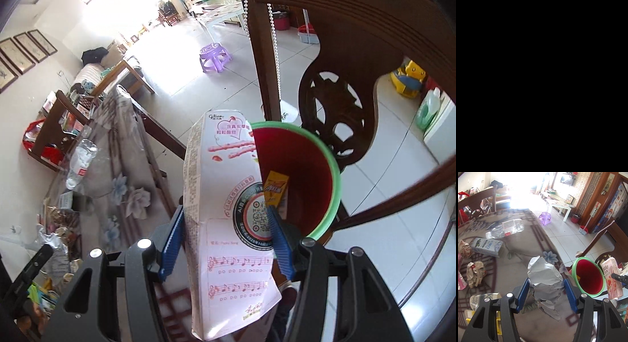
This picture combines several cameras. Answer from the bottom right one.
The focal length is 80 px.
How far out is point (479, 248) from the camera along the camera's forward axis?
0.746 ft

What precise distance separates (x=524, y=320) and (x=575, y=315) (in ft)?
0.509

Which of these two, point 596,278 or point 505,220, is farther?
point 596,278

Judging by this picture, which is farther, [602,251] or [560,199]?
[560,199]

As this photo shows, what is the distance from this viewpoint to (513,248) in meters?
0.295

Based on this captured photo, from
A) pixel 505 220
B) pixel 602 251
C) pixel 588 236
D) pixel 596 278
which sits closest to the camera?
pixel 505 220

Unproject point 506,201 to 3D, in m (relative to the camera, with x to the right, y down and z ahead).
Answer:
(-0.862, -1.299, 1.409)

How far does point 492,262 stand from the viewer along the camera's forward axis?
24.6 cm

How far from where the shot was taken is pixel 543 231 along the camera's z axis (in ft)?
1.264

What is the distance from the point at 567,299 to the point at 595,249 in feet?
6.145

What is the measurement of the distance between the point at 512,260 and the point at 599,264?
53.4cm

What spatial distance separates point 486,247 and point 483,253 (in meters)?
0.040

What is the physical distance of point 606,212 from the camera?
1.372 metres

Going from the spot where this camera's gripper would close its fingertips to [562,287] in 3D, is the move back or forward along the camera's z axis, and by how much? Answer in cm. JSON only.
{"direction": "back", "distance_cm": 2.3}

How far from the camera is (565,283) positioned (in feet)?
0.347

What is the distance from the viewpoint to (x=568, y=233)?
5.598 feet

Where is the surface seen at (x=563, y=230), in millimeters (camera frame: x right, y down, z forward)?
(469, -621, 1746)

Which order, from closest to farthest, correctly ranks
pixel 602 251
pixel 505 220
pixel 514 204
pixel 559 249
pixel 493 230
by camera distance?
pixel 493 230 → pixel 505 220 → pixel 559 249 → pixel 602 251 → pixel 514 204

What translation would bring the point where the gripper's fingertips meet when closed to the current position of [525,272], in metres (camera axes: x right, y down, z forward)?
(-0.061, 0.011, 0.121)

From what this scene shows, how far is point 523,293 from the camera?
86mm

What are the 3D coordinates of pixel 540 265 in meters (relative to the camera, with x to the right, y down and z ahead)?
(-0.004, 0.012, 0.114)

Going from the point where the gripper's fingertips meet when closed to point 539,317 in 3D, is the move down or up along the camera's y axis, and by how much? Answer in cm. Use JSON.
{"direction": "down", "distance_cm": 12.9}

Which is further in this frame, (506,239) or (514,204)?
(514,204)

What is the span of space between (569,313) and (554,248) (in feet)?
0.826

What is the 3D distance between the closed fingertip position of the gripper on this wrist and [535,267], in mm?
34

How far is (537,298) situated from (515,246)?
0.795 ft

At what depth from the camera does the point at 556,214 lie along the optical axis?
2.182 meters
